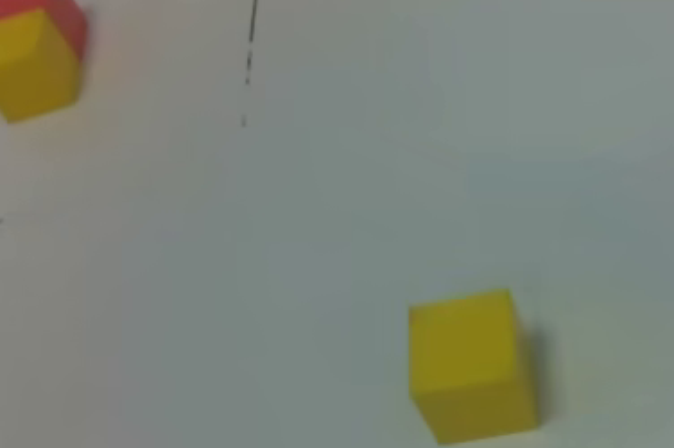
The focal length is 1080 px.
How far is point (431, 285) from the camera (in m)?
0.46
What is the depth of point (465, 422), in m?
0.39
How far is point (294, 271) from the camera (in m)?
0.48
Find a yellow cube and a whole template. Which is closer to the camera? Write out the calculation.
Yellow cube: pixel (470, 364), depth ≈ 37.9 cm
Whole template: pixel (27, 49), depth ≈ 57.8 cm
Depths: 37.9 < 57.8
Closer: yellow cube
